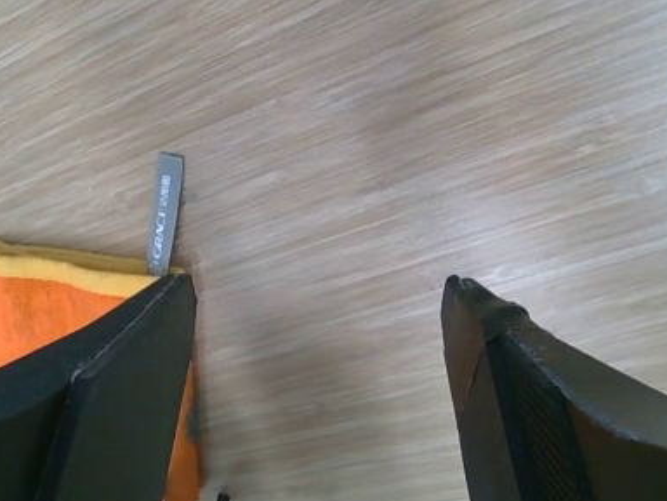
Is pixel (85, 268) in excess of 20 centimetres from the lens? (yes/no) yes
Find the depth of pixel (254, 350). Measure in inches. approximately 12.6 inches
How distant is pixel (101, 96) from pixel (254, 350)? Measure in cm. approximately 13.4 centimetres
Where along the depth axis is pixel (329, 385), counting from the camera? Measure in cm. approximately 31.5 centimetres
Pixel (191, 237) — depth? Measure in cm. approximately 30.8 centimetres
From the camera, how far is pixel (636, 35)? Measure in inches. approximately 9.2 inches
